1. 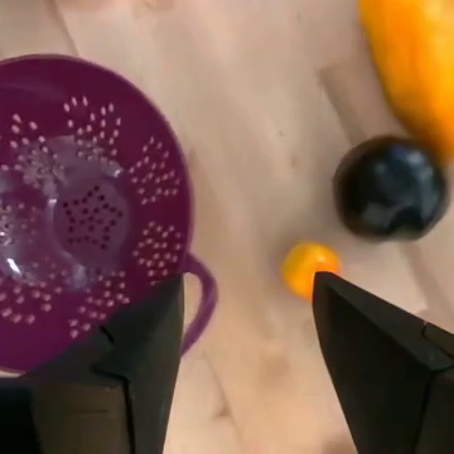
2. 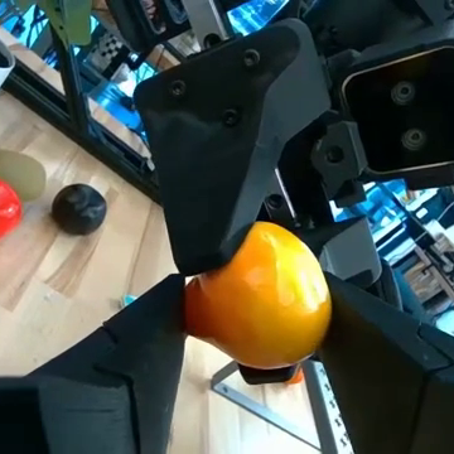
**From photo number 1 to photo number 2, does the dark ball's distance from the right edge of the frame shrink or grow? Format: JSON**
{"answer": "grow"}

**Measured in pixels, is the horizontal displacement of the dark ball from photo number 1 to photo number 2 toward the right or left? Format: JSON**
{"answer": "left"}

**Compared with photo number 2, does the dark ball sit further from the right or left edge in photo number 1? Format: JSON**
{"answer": "left"}

